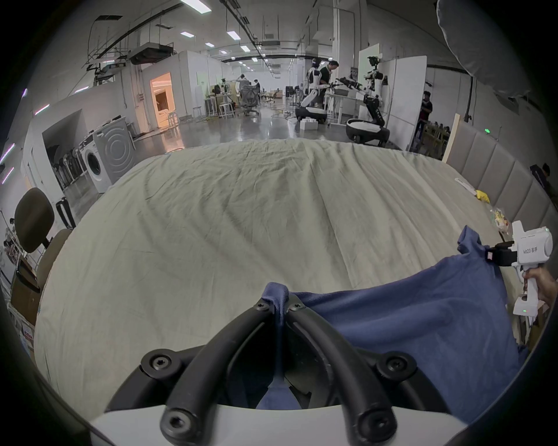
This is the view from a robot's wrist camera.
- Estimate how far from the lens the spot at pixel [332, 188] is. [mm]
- Roughly 393 millimeters
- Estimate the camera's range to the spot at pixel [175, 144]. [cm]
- Roughly 283.5 centimeters
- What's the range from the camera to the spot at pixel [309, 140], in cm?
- Roughly 68.5 centimeters
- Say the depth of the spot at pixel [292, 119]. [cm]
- Roughly 348.3 centimeters
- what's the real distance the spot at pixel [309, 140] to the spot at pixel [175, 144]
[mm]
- Roughly 3448 millimeters
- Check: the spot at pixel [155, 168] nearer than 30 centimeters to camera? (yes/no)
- No
